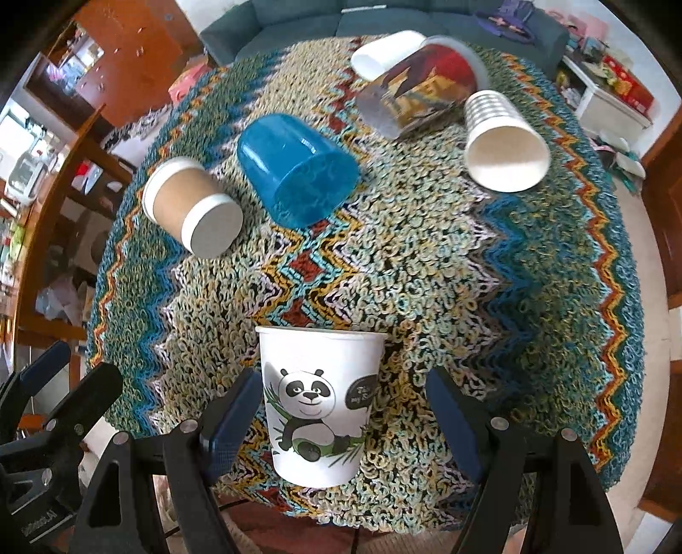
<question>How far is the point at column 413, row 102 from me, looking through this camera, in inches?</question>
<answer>about 6.3 in</answer>
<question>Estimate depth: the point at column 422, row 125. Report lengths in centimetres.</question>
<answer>about 20.7 cm</answer>
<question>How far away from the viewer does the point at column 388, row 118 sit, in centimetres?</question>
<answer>about 17.4 cm</answer>
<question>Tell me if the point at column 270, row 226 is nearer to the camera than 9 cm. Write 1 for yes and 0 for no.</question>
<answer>0</answer>
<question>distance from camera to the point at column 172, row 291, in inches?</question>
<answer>about 8.3 in</answer>
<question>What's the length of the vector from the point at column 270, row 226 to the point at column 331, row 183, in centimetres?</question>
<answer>about 6.7 cm</answer>
